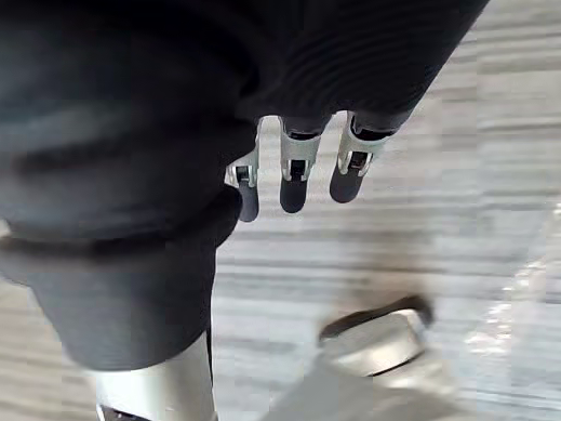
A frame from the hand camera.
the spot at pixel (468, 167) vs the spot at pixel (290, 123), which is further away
The spot at pixel (468, 167), by depth.
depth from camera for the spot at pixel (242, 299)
Estimated at 62.9 cm.
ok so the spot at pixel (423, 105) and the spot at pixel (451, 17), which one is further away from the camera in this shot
The spot at pixel (423, 105) is the more distant one.
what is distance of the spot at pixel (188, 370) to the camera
Maybe 7.1 cm.
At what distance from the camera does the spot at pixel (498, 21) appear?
Close to 57.5 cm.
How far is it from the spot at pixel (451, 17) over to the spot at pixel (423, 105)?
My estimate is 57.6 cm.
